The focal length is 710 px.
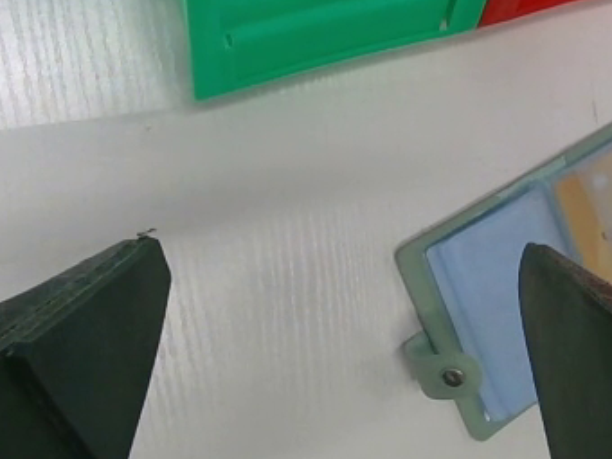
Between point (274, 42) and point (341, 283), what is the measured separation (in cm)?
11.1

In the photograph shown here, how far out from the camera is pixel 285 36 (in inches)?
9.56

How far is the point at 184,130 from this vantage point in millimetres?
278

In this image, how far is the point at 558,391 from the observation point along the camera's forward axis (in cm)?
11.5

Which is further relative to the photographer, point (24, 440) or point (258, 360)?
point (258, 360)

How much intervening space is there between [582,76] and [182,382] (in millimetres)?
235

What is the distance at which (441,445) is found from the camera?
0.332 m

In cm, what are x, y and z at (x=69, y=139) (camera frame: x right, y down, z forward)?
(-8.7, -3.4, 26.6)

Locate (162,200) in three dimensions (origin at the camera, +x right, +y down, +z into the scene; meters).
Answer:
(-0.055, -0.012, 0.279)

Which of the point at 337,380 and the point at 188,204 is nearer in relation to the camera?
the point at 188,204

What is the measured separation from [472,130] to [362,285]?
8.7cm

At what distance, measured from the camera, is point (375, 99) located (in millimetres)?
302

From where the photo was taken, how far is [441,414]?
0.330 meters

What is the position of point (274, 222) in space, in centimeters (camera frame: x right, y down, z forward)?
(-1.3, -0.3, 29.4)

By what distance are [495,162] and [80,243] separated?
0.185 metres

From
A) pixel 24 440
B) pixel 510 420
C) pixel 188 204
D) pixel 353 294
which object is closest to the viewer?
pixel 24 440

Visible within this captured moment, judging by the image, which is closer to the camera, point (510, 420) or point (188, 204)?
point (188, 204)

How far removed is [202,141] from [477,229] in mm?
131

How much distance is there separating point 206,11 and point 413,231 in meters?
0.143

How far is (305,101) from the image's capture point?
0.292 meters

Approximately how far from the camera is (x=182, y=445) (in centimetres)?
29.3

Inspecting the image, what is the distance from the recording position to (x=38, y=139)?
262 mm

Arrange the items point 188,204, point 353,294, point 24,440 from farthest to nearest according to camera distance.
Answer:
point 353,294, point 188,204, point 24,440
